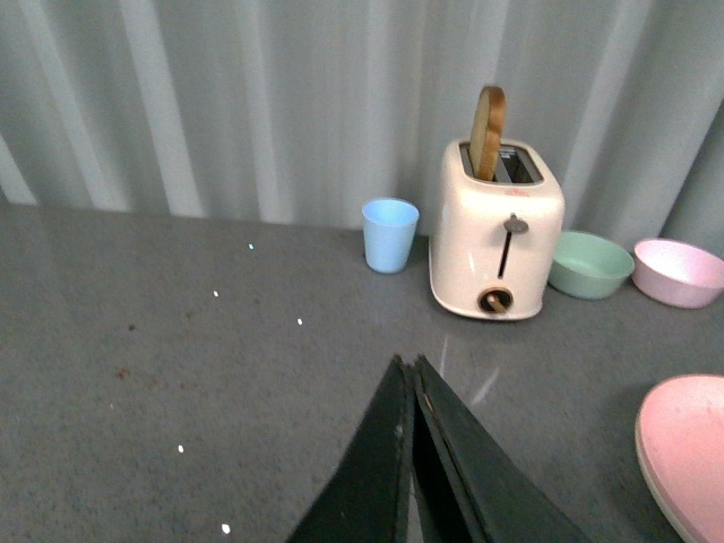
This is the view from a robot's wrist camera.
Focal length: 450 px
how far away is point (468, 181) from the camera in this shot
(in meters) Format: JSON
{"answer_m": 0.498}
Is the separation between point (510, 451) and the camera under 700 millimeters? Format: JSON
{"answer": true}
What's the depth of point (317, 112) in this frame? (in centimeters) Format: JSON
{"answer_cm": 66.5}
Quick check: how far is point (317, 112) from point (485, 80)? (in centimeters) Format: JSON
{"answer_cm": 24.1}
